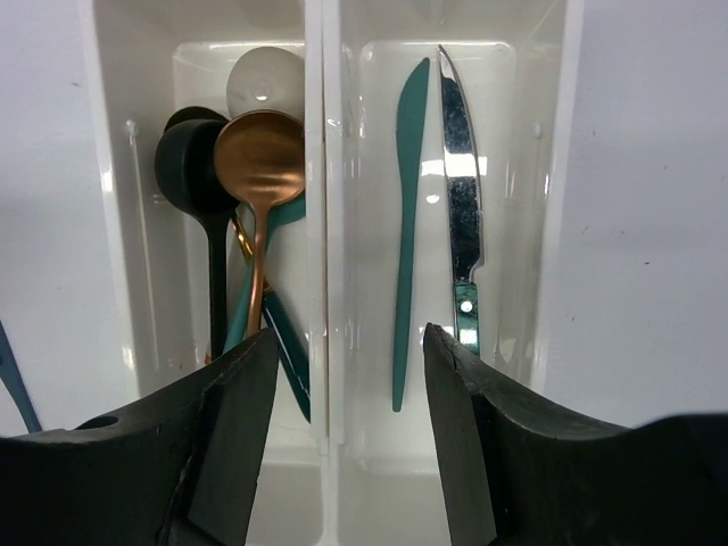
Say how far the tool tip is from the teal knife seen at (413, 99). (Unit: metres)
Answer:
~0.142 metres.
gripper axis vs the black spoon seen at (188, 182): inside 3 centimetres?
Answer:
No.
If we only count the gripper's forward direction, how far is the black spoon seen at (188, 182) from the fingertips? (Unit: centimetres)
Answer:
~8.6 centimetres.
